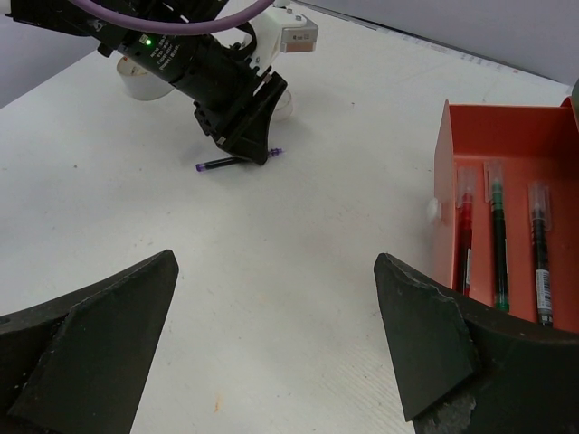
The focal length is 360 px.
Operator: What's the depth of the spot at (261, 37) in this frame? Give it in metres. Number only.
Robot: 0.342
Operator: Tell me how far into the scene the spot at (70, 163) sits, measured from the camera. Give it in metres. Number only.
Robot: 0.515
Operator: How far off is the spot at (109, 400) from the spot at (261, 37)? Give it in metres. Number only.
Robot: 0.337
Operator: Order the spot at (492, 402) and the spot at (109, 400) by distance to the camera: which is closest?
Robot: spot at (492, 402)
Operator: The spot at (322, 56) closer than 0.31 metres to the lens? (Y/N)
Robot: N.
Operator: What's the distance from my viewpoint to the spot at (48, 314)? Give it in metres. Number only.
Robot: 0.082
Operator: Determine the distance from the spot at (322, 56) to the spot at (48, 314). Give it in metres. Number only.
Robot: 0.578
